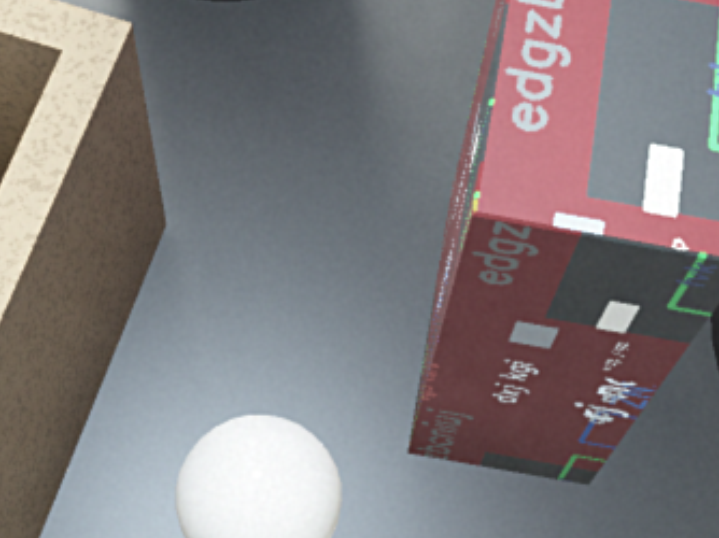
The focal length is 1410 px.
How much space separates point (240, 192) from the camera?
503 millimetres

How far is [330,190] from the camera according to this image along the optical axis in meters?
0.505

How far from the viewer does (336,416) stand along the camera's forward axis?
470 mm

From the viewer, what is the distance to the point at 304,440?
1.385ft

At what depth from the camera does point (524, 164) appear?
0.313m

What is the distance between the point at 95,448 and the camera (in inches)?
18.16
